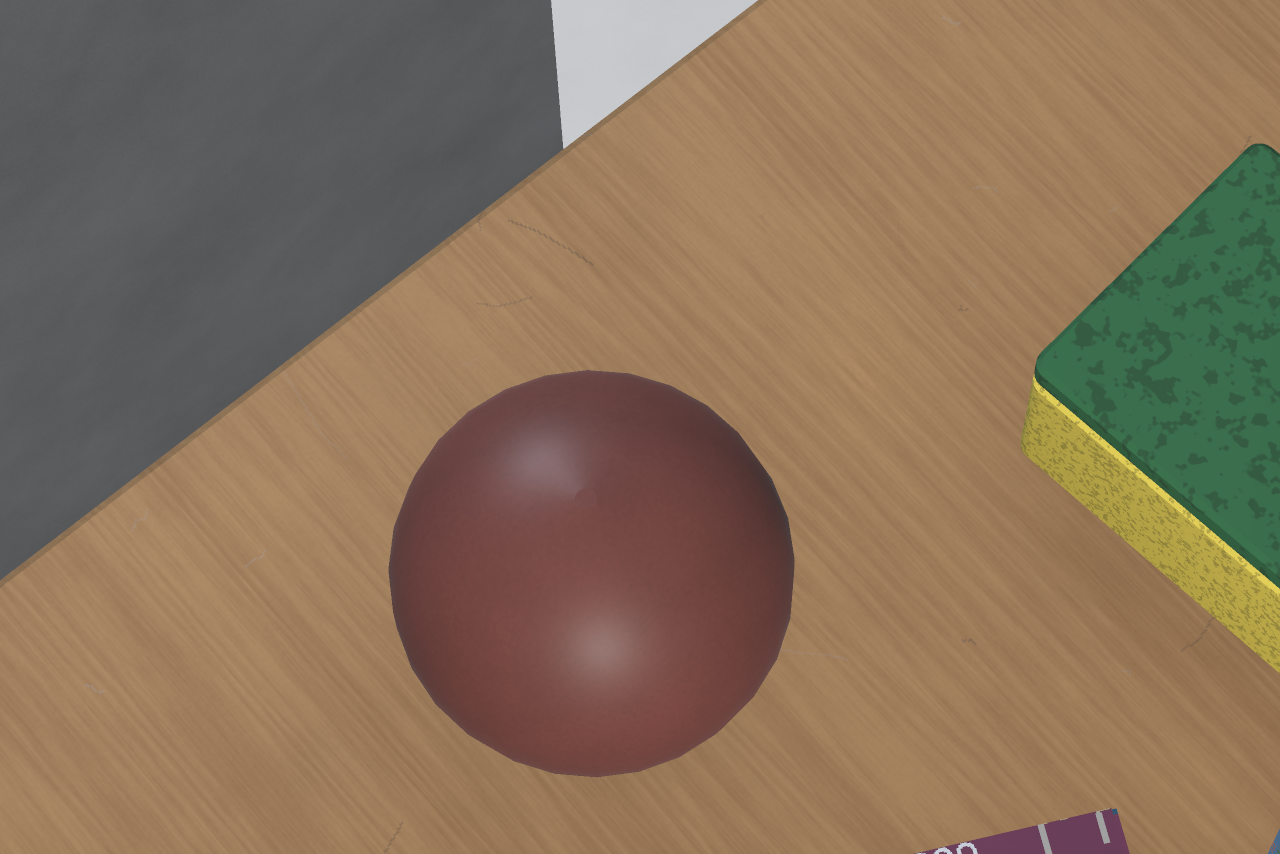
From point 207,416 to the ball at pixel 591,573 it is 0.693 m.
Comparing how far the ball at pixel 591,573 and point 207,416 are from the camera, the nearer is the ball at pixel 591,573.
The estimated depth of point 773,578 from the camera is 0.608 m.
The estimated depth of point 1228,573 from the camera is 0.633 m.
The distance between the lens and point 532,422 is 0.604 m.
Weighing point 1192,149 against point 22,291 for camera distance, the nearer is point 1192,149.
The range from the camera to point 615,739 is 0.604 m.
